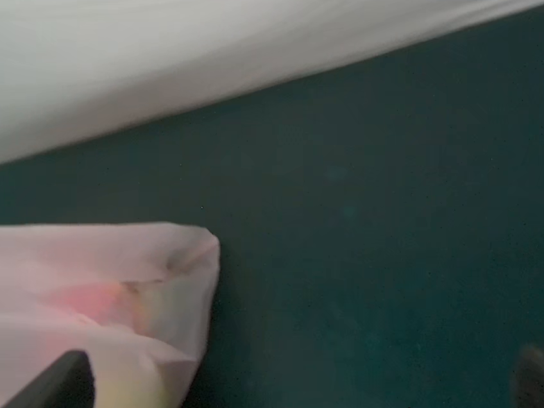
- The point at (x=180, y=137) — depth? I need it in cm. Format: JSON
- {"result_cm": 56.5}
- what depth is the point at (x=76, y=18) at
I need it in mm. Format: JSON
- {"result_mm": 445}
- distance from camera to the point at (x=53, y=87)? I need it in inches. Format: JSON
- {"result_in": 21.6}
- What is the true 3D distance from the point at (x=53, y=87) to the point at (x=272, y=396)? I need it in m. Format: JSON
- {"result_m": 0.430}
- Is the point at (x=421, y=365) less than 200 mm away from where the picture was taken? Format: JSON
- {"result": false}
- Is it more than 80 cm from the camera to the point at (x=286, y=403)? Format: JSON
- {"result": false}
